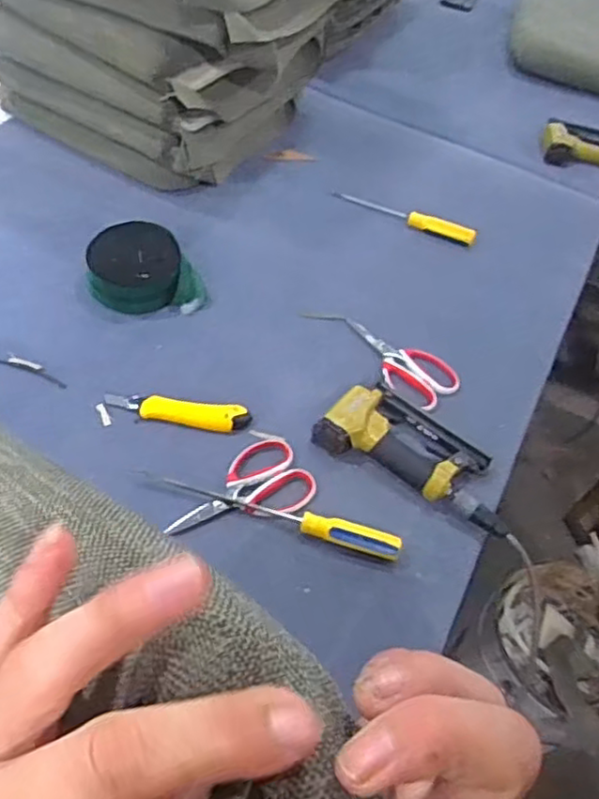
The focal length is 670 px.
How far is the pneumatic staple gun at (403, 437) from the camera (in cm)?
86.1
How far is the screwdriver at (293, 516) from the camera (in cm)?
79.8
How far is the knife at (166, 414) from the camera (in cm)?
87.2
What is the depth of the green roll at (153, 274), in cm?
97.5
